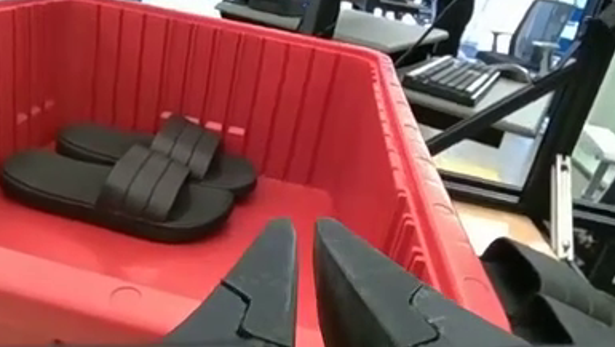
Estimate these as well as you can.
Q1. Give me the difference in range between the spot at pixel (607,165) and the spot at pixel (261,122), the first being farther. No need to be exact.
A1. 0.96 m

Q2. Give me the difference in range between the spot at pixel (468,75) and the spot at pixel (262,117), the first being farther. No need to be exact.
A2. 0.72 m

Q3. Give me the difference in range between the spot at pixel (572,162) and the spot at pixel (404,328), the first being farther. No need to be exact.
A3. 0.77 m

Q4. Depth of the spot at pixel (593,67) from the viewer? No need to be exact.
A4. 0.75 m

